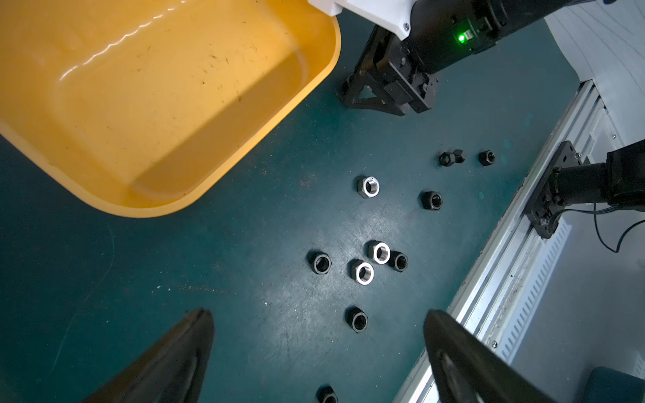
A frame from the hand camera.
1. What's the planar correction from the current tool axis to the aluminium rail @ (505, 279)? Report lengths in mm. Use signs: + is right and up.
[300, -189]
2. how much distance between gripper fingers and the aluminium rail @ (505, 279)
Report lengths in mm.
409
